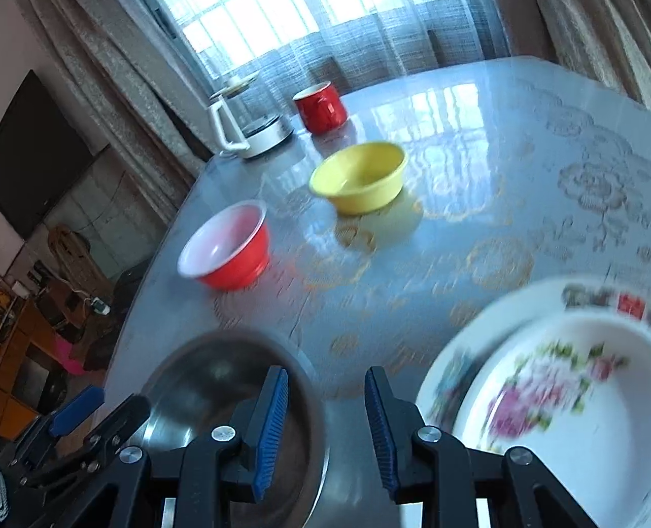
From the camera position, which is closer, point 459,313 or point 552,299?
point 552,299

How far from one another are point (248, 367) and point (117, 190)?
1.453 metres

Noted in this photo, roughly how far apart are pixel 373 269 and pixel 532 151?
25.6cm

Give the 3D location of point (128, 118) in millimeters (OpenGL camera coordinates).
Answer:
(-723, 557, -898)

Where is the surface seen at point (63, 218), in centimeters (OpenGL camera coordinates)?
(-145.1, 29.5, -126.6)

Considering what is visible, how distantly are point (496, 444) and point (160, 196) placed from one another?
1355mm

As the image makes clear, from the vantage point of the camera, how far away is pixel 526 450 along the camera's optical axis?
0.060m

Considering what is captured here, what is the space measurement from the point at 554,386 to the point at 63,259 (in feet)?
7.011

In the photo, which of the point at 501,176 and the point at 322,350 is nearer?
the point at 322,350

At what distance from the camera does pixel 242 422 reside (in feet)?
0.264

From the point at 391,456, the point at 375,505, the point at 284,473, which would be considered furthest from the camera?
the point at 284,473

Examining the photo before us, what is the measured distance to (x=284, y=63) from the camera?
861mm

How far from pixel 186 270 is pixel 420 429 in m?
0.301

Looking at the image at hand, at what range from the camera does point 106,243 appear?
1.407m

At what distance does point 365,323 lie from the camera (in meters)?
0.239

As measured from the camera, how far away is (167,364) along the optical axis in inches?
8.51

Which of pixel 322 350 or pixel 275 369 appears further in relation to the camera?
pixel 322 350

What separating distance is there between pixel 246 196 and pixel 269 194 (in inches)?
2.25

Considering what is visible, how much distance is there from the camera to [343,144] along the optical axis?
1.637 feet

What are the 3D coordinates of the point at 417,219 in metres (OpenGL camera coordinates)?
(0.091, 0.045, -0.299)

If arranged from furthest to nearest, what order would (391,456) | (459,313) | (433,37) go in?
(433,37) → (459,313) → (391,456)

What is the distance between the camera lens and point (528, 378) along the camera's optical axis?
0.140m

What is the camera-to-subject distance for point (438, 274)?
0.243 m
